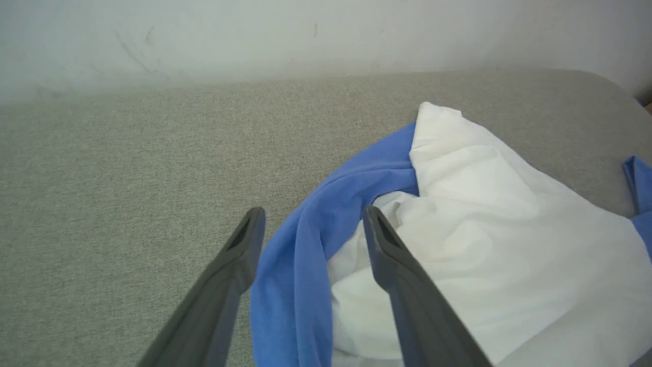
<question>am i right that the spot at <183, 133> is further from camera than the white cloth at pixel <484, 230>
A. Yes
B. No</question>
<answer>A</answer>
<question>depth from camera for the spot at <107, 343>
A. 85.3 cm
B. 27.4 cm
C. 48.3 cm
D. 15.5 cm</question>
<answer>D</answer>
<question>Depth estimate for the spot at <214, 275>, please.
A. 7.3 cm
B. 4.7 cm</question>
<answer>A</answer>
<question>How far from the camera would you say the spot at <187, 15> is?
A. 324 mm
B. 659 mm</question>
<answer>A</answer>
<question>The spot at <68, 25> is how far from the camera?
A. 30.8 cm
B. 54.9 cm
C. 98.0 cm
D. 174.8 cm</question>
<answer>A</answer>
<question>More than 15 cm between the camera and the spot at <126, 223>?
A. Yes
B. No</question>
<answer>A</answer>
